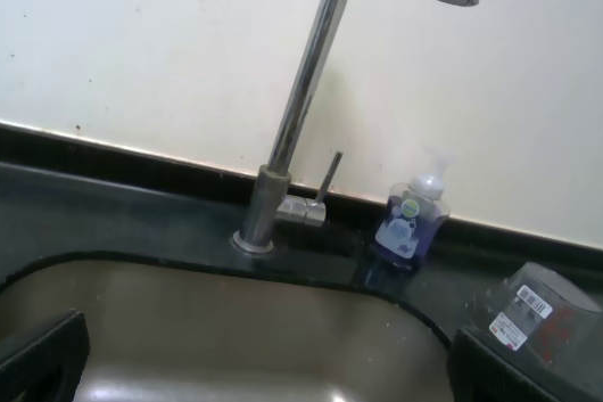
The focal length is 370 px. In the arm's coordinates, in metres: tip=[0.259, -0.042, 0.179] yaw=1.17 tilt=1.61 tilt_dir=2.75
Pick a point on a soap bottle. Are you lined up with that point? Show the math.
Soap bottle: pixel (413, 222)
Going straight down, the gripper lands: below the picture
Error right in the picture: about 0.209 m
Error up in the picture: about 0.347 m
Picture right, in the arm's axes = (cos(yaw), sin(yaw)) = (cos(1.17), sin(1.17)) = (0.390, 0.921)
Picture up, in the arm's axes = (-sin(yaw), cos(yaw)) = (-0.921, 0.390)
Move = error right * picture right + error up * picture up = 0.209 * (0.390, 0.921) + 0.347 * (-0.921, 0.390) = (-0.238, 0.328) m
Target = tip + move = (0.259, -0.042) + (-0.238, 0.328) = (0.021, 0.286) m
Distance to move = sqrt((-0.238)^2 + 0.328^2) = 0.405 m
Lined up (within 0.02 m)? 0.405 >= 0.02, so no
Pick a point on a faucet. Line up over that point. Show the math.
Faucet: pixel (292, 136)
Going straight down, the gripper lands: below the picture
Error right in the picture: about 0.025 m
Error up in the picture: about 0.297 m
Picture right, in the arm's axes = (cos(yaw), sin(yaw)) = (cos(1.17), sin(1.17)) = (0.390, 0.921)
Picture up, in the arm's axes = (-sin(yaw), cos(yaw)) = (-0.921, 0.390)
Move = error right * picture right + error up * picture up = 0.025 * (0.390, 0.921) + 0.297 * (-0.921, 0.390) = (-0.264, 0.139) m
Target = tip + move = (0.259, -0.042) + (-0.264, 0.139) = (-0.005, 0.097) m
Distance to move = sqrt((-0.264)^2 + 0.139^2) = 0.298 m
Lined up to begin with (within 0.02 m)? 0.298 >= 0.02, so no
